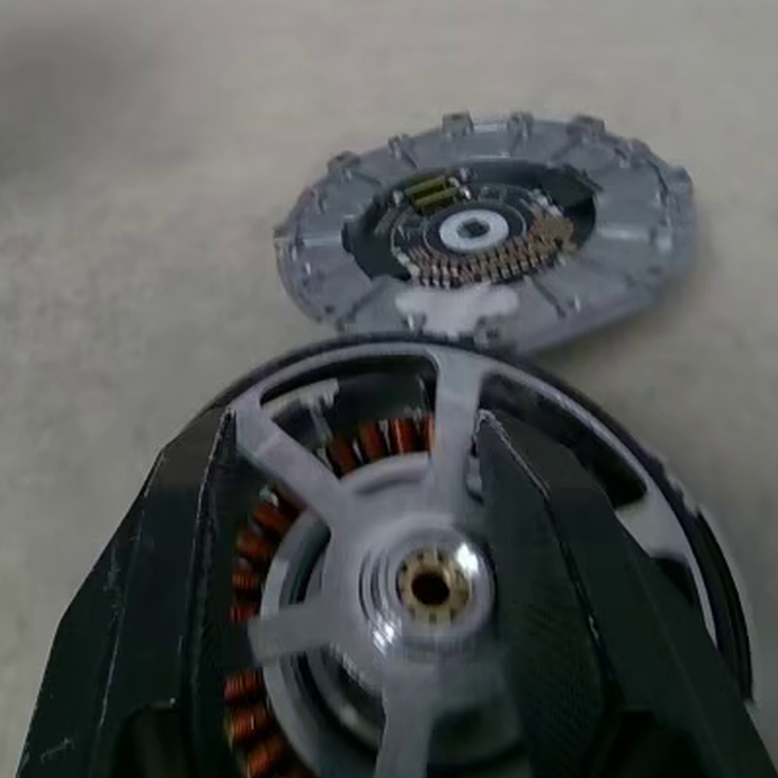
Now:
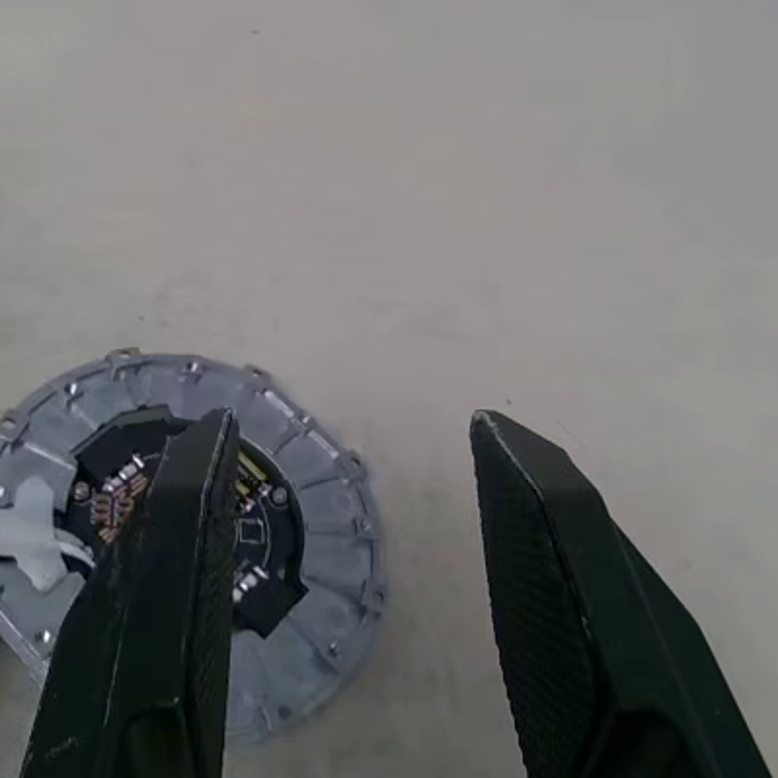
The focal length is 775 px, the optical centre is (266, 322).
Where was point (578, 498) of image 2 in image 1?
on the gripper
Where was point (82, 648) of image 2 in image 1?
on the gripper
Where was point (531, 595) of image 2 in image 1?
on the gripper
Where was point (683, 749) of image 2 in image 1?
on the gripper
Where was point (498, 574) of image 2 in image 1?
on the gripper
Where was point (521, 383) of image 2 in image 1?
out of view
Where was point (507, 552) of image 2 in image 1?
on the gripper
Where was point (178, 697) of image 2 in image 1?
on the gripper
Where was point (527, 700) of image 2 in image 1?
on the gripper
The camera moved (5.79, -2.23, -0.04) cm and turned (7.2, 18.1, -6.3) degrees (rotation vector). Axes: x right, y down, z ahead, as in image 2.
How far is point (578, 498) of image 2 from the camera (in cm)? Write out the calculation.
Match in image 1: it moves with the camera, so can't triangulate
Depth by eye ≈ 7.6 cm
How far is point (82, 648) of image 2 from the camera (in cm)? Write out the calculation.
Match in image 1: it moves with the camera, so can't triangulate
Depth by eye ≈ 6.3 cm
